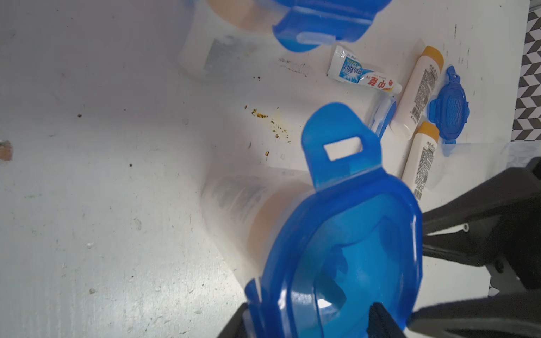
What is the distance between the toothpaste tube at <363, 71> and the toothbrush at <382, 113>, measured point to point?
Approximately 2.2 inches.
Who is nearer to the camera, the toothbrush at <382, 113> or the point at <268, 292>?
That's the point at <268, 292>.
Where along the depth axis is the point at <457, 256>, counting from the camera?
It's about 5.4 inches away.
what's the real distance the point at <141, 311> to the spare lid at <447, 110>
Around 17.4 inches.
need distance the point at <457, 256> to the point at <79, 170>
Around 9.8 inches.
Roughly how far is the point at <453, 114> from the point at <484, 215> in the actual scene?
Estimated: 12.3 inches.
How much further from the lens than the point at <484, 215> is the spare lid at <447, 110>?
Around 8.8 inches, I think.
